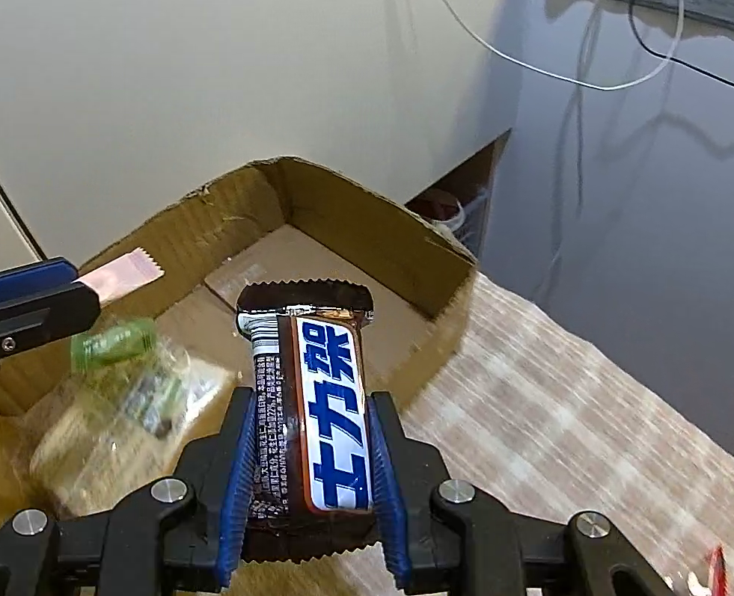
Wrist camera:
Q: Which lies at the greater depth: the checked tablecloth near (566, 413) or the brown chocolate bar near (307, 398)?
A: The checked tablecloth.
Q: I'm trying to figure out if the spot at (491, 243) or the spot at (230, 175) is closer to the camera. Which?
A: The spot at (230, 175).
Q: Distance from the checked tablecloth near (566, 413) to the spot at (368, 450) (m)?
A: Roughly 0.169 metres.
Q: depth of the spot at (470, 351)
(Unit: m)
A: Roughly 0.264 metres.
